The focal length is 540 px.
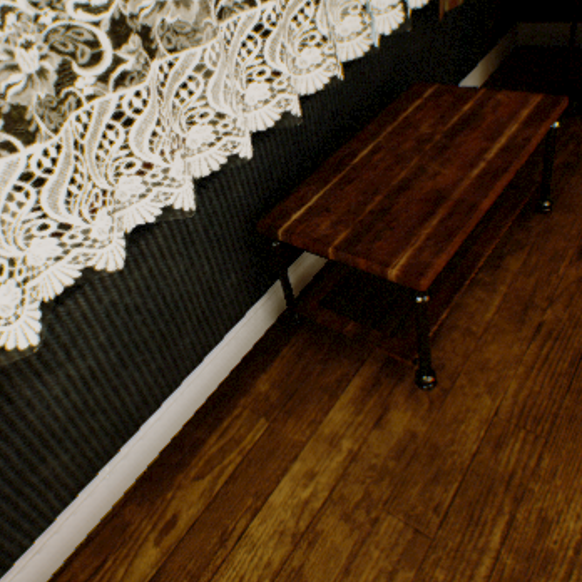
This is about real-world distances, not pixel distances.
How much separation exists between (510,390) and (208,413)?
106 cm

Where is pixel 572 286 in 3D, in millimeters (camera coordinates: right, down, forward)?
(1071, -35, 2198)

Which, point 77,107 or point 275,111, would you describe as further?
point 77,107

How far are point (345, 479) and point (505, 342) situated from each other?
779 millimetres

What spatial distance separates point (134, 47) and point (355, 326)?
21.6 feet

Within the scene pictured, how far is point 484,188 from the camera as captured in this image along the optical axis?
1828mm

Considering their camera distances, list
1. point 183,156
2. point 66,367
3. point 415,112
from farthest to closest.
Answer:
point 415,112
point 183,156
point 66,367

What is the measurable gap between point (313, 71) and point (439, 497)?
1.63 meters

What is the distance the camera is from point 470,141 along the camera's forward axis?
204 cm

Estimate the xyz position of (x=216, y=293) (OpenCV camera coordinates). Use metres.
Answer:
(-0.28, 0.00, 1.97)

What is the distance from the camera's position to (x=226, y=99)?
1.82 meters

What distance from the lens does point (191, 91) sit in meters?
5.12

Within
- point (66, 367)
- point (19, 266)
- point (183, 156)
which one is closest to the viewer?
point (19, 266)

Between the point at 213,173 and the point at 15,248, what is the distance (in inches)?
27.6

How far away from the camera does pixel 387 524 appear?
1.70 metres

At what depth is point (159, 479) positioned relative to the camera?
1.91 meters

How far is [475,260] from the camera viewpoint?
219 cm

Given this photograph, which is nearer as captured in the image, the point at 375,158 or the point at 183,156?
the point at 183,156

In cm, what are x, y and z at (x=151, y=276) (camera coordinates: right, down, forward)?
(-45, -5, 168)

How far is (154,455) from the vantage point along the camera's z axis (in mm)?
1965

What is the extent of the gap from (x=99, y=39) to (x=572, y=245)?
26.4 ft

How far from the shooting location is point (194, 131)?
79.6 inches

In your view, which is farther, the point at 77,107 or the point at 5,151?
the point at 77,107
